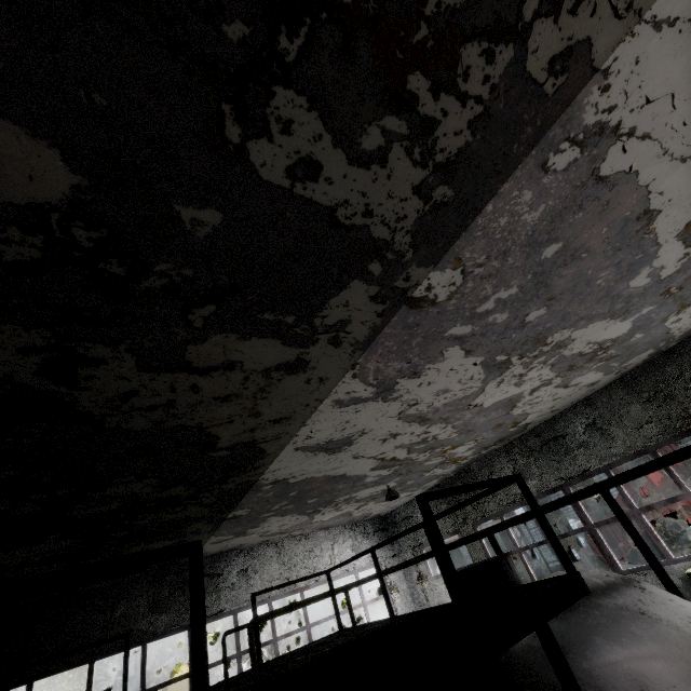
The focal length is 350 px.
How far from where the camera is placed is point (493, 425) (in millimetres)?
9945

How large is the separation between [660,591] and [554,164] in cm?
485

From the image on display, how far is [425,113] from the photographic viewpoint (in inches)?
99.0

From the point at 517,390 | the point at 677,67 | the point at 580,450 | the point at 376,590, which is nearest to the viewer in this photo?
the point at 677,67

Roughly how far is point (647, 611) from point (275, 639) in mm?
12834

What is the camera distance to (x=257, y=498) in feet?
28.7

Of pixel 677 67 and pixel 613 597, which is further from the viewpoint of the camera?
pixel 613 597

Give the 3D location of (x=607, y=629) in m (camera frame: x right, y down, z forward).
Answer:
(2.49, 2.70, 3.28)

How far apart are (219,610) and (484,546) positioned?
9678 millimetres

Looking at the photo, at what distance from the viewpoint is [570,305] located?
549 cm

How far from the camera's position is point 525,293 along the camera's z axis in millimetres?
4824

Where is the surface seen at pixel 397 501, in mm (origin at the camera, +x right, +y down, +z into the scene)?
(2320, 6911, 15305)

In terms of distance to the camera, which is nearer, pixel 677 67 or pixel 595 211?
pixel 677 67

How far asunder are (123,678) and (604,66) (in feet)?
23.1

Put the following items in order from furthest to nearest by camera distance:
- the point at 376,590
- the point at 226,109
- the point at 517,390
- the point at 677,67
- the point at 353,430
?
1. the point at 376,590
2. the point at 517,390
3. the point at 353,430
4. the point at 677,67
5. the point at 226,109

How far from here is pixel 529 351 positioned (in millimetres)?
6473

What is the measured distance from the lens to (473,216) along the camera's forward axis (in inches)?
135

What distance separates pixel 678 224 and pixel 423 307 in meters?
3.61

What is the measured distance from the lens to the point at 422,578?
14984 mm

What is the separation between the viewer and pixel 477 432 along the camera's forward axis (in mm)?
9992

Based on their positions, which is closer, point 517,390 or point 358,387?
point 358,387

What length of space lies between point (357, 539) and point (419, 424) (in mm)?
10786

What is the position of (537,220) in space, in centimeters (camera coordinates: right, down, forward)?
(208, -135, 374)
